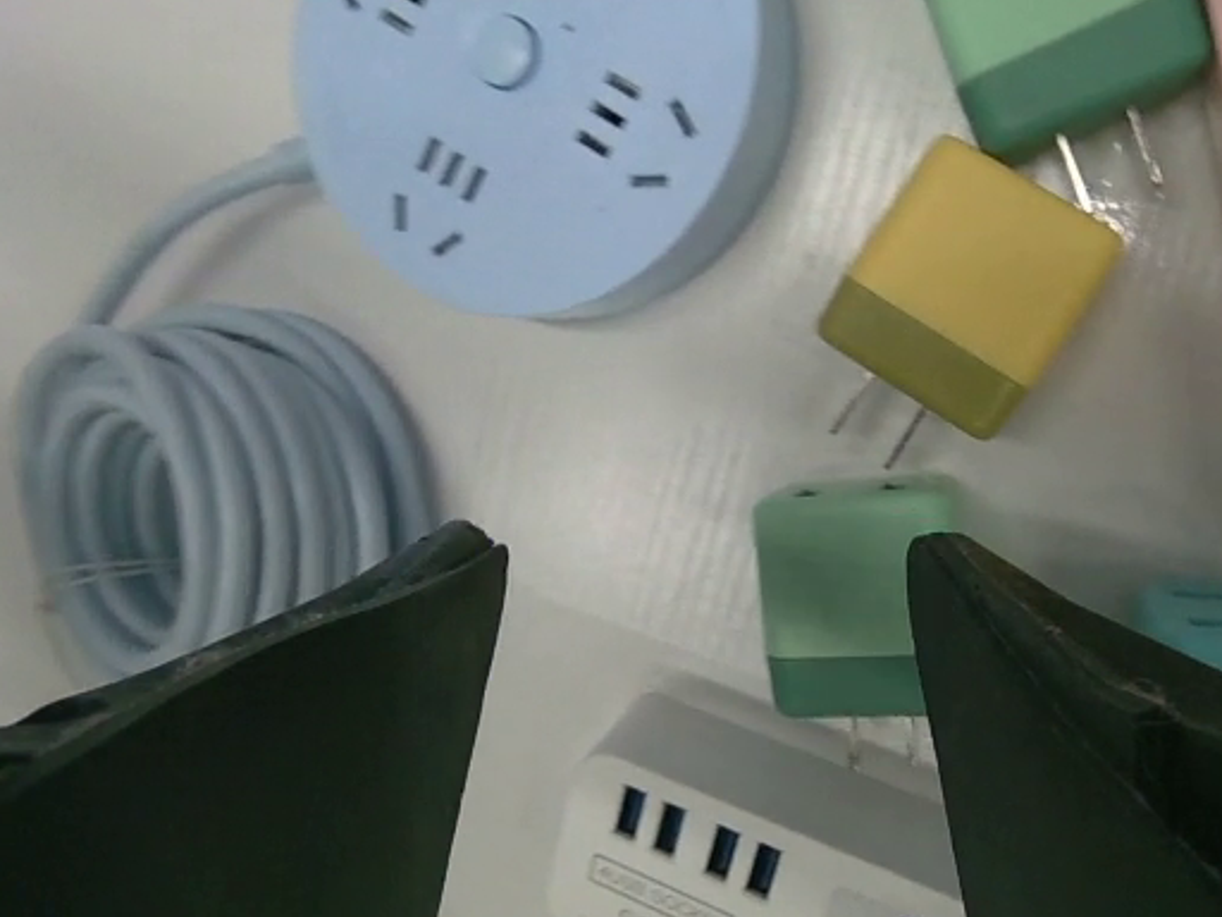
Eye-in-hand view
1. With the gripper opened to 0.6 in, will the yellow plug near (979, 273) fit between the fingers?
No
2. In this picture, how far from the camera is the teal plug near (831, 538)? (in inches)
About 7.4 in
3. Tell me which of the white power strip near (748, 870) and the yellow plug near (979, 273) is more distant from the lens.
The white power strip
